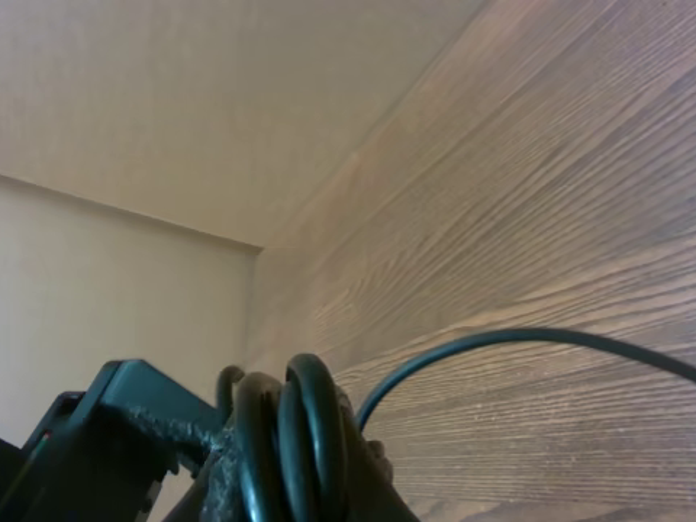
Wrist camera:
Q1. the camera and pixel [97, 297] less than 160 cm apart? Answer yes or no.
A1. Yes

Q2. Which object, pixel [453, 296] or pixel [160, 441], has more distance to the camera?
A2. The more distant is pixel [453, 296].

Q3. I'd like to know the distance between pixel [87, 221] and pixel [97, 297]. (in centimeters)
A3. They're about 18.4 cm apart.

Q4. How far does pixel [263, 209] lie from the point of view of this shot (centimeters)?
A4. I'd estimate 98.5 cm.

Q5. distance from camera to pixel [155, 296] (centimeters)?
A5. 104.2 cm, roughly.

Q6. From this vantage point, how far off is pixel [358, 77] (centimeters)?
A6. About 68.0 cm.

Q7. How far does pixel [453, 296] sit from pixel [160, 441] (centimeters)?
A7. Just about 38.5 cm.

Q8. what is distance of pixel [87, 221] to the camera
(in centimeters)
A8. About 102.6 cm.

